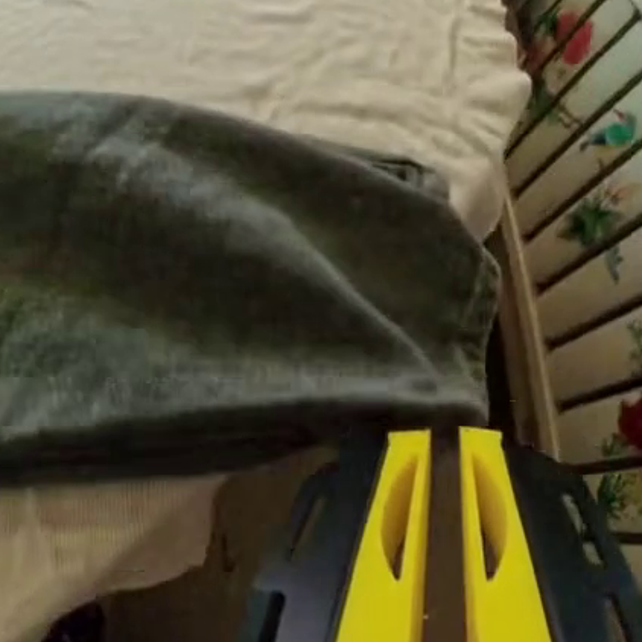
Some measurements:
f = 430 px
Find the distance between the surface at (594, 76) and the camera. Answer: 63.7 centimetres
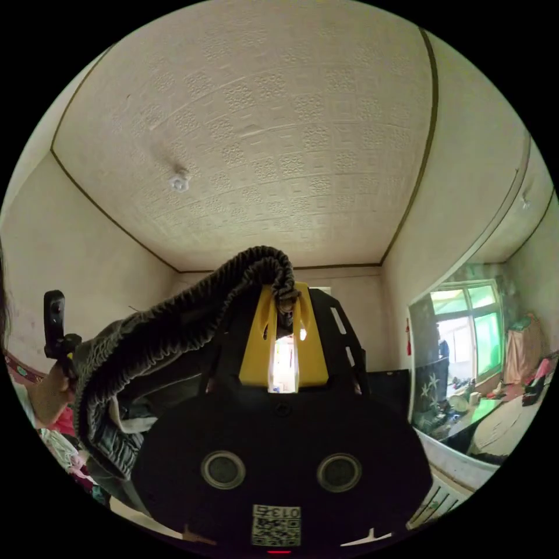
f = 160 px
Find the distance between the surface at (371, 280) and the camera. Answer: 197.7 centimetres
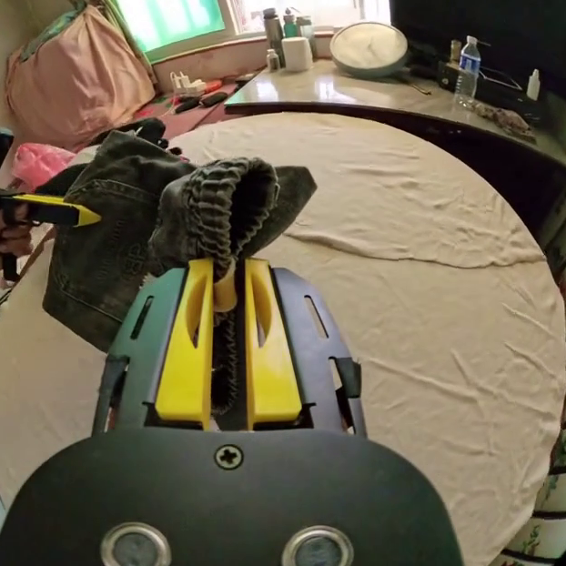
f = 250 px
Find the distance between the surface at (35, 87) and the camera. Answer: 79.5 centimetres
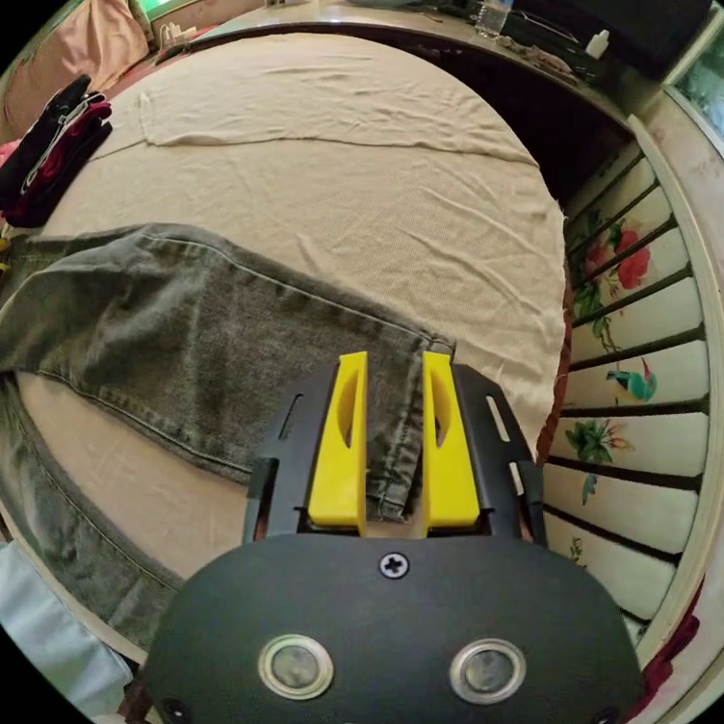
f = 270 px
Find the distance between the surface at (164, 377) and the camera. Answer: 19.8 centimetres
